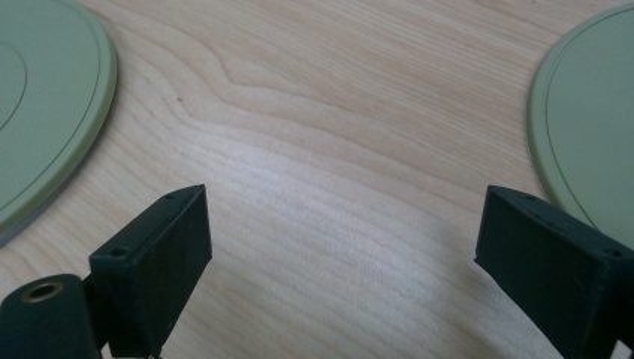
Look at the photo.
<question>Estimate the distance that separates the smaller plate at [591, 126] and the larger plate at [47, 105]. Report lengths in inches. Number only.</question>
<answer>8.8</answer>
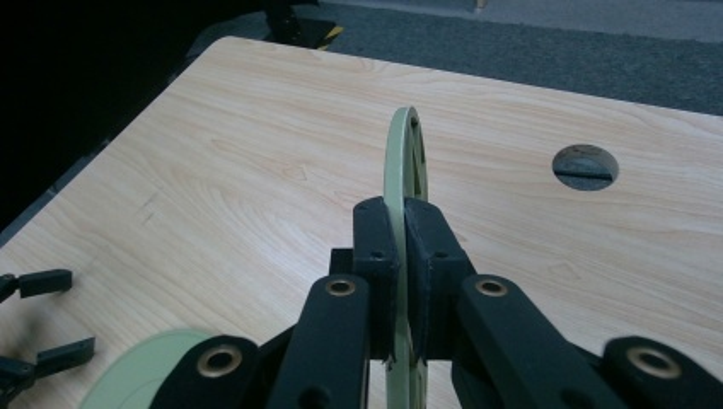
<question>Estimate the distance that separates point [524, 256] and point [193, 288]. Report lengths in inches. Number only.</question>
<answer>11.4</answer>
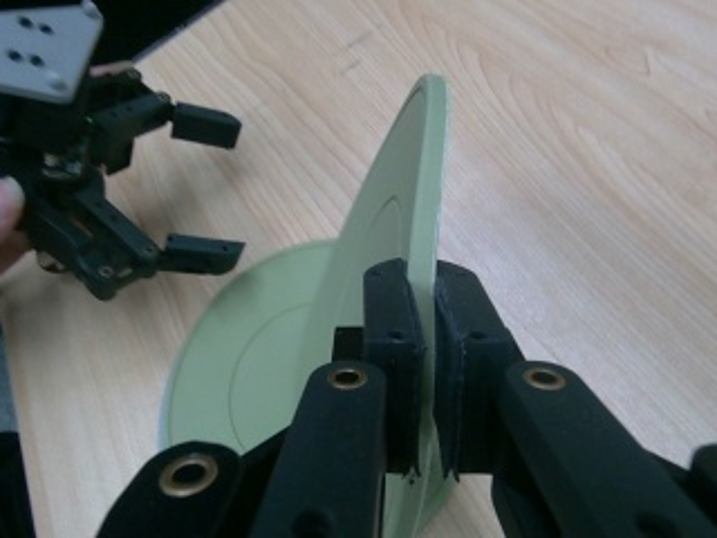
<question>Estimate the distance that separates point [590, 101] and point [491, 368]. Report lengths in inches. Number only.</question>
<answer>9.6</answer>
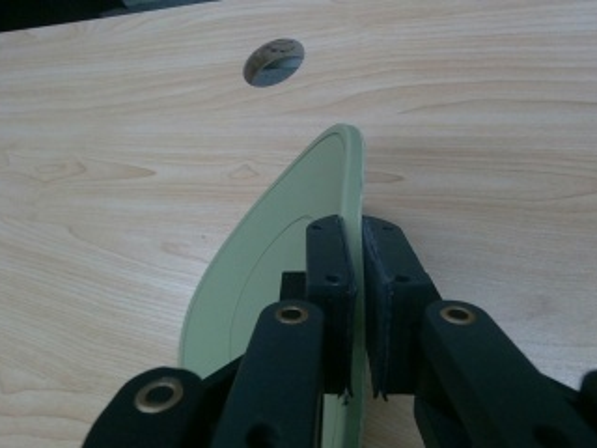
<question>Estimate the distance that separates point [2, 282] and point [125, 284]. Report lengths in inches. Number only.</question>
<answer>4.4</answer>
